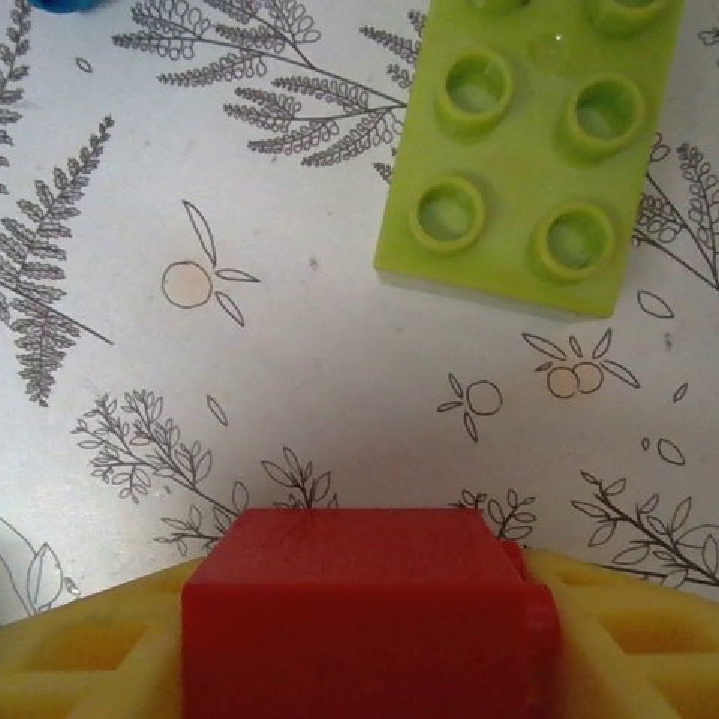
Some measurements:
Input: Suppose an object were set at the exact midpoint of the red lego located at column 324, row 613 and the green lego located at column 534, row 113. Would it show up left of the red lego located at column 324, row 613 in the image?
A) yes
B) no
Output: B)
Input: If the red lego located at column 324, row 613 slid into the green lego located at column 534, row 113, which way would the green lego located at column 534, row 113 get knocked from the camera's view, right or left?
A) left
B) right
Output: B)
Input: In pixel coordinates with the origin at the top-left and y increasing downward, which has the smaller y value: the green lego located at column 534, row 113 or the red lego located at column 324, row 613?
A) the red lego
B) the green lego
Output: B)
